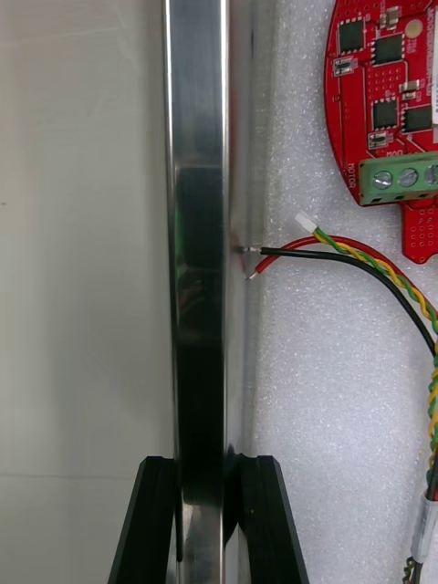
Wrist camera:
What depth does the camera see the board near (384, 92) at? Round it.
Around 0.08 m.
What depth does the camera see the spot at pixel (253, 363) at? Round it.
Around 0.10 m.
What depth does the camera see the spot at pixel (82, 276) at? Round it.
Around 0.10 m.
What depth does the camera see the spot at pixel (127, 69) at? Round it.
Around 0.09 m.
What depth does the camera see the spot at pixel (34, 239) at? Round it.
Around 0.10 m.
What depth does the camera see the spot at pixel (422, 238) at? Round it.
Around 0.09 m.
